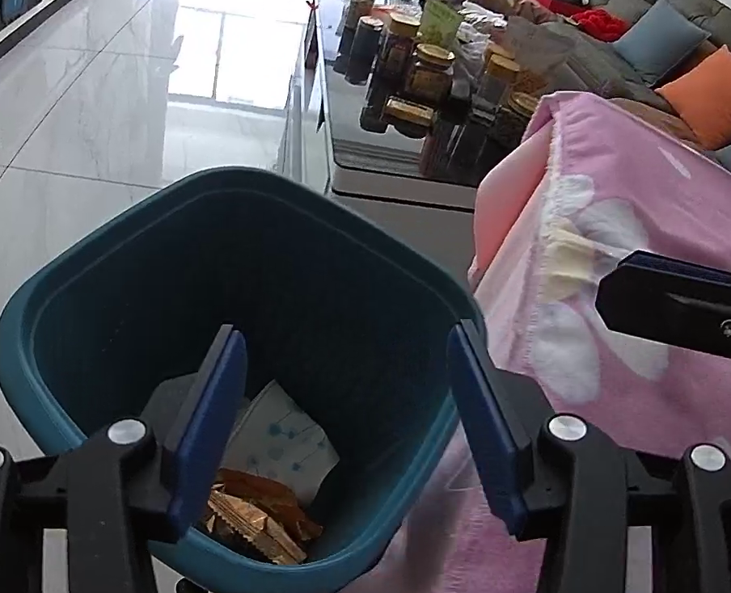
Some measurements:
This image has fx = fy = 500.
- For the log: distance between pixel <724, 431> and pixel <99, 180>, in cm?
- 134.4 cm
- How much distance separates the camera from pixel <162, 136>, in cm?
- 135.3 cm
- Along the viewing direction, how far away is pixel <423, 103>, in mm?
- 985 mm
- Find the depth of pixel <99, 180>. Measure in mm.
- 1147 mm
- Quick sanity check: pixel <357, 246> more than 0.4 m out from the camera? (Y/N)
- N
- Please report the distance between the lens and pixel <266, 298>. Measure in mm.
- 312 mm
